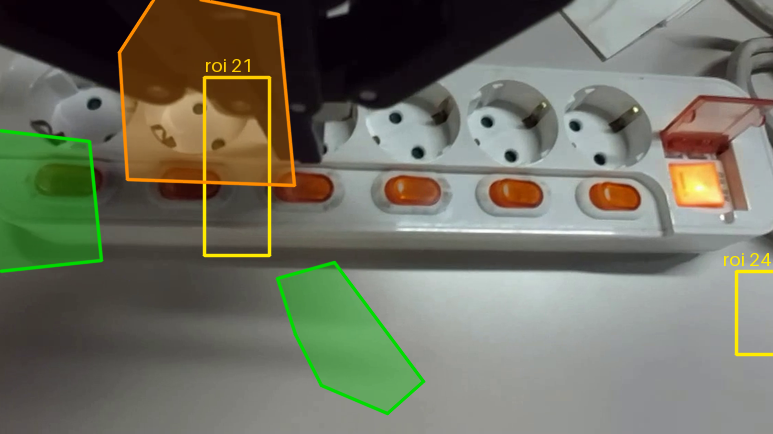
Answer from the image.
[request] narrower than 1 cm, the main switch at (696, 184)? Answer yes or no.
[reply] no
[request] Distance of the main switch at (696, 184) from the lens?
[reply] Roughly 21.4 cm.
